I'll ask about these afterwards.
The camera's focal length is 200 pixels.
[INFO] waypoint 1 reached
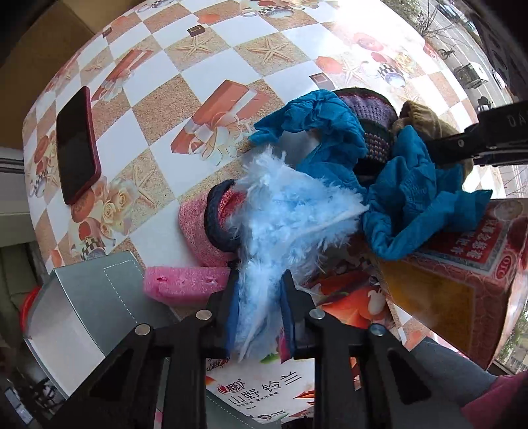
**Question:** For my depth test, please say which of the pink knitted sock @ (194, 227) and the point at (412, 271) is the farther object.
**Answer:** The pink knitted sock @ (194, 227).

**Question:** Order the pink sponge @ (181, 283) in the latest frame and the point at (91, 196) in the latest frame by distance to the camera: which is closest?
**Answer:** The pink sponge @ (181, 283) in the latest frame.

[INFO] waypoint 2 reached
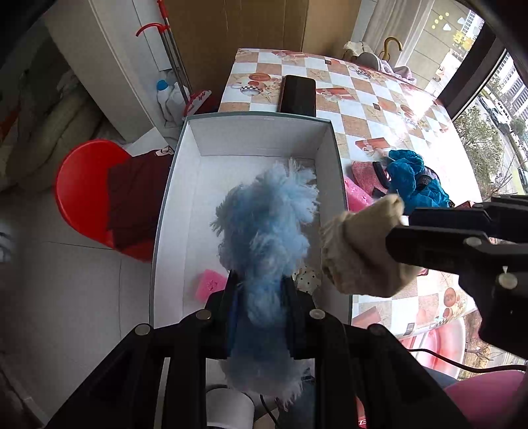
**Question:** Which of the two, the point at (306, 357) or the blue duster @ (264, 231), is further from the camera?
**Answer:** The blue duster @ (264, 231).

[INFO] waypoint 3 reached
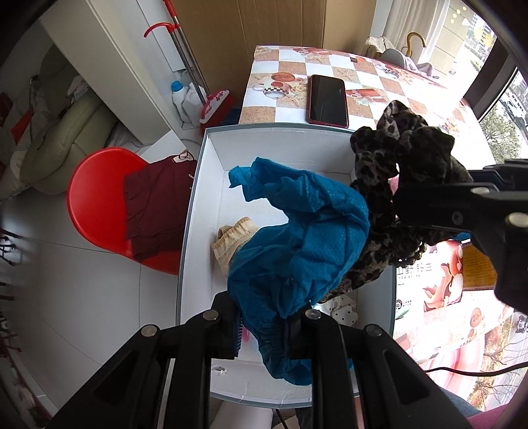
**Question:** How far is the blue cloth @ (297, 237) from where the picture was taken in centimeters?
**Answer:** 7.1 cm.

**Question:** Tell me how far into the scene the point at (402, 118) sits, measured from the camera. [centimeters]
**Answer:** 7.7 cm.

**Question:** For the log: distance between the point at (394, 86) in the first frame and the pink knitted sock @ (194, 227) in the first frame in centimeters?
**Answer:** 27.5 cm.

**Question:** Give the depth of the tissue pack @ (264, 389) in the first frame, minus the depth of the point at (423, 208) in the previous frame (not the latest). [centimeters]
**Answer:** 2.2 cm.

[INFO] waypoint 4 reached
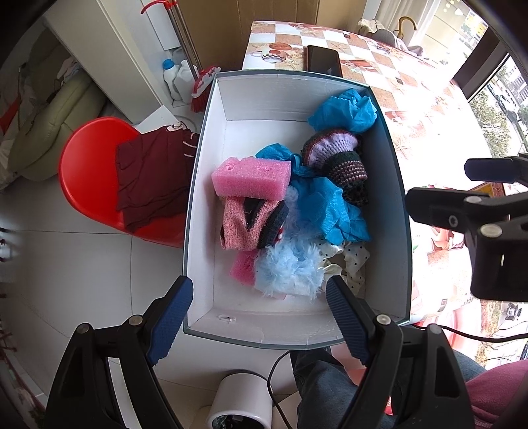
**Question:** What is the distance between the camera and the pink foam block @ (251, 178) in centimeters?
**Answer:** 17.5 cm.

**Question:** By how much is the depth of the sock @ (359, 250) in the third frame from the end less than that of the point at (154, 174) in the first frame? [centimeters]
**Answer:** 6.6 cm.

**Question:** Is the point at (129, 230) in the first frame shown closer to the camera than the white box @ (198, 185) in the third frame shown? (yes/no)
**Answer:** Yes.

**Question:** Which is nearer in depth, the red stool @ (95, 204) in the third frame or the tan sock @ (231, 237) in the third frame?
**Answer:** The tan sock.

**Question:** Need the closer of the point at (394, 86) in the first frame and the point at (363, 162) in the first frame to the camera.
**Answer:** The point at (363, 162) in the first frame.

